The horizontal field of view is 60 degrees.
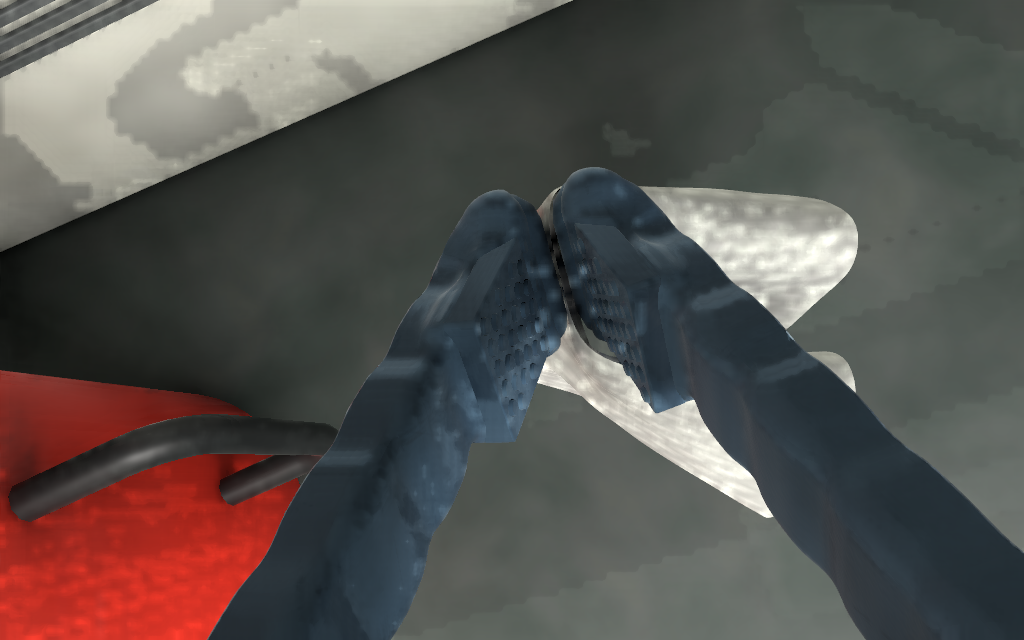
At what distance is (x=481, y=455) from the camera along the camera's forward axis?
324 mm

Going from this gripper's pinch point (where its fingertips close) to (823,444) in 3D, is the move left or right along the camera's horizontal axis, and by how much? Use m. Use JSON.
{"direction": "right", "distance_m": 0.026}

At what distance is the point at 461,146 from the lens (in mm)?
346

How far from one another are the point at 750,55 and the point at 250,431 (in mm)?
218

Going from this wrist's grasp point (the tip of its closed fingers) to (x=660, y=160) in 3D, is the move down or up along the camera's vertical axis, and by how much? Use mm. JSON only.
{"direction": "up", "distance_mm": 44}

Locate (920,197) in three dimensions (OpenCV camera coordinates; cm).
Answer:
(13.7, -4.1, 29.7)

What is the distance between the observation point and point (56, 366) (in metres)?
0.382

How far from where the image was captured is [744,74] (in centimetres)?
32.0

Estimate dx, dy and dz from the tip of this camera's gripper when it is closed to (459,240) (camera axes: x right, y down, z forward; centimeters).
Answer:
(-1.9, -0.1, -1.6)

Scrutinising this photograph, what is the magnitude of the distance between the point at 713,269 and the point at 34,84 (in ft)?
0.840

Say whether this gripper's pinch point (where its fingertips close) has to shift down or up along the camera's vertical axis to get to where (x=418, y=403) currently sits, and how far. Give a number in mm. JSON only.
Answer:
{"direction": "down", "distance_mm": 26}

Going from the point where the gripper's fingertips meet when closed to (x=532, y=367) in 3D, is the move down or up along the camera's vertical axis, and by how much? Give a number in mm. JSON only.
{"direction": "down", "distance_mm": 22}

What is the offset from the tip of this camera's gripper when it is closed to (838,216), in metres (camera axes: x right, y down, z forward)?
(0.063, -0.009, 0.020)

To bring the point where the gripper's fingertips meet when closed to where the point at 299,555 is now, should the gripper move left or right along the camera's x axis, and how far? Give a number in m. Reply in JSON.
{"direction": "left", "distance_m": 0.035}

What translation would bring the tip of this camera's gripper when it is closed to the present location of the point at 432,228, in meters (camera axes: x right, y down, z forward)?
(-0.040, -0.022, 0.168)

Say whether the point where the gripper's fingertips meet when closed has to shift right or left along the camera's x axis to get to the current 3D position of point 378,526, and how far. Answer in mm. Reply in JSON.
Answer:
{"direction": "left", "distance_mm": 26}

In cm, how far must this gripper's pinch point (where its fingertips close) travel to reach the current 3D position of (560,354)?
3.0

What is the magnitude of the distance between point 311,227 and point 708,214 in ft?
0.702

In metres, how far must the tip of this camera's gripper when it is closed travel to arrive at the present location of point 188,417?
0.100

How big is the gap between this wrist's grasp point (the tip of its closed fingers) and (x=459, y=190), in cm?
17.4
